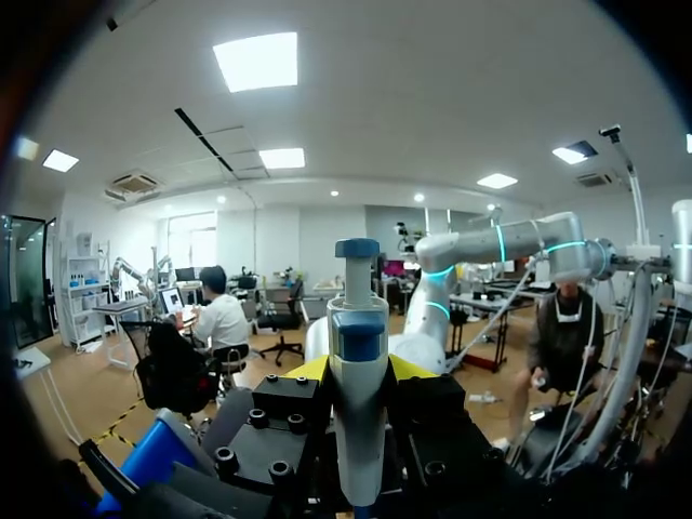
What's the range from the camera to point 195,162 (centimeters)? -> Maybe 231cm.
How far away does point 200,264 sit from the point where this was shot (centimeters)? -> 469cm from the camera.
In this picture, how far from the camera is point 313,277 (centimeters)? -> About 502cm.
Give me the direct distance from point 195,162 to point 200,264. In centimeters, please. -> Straight line: 317cm.
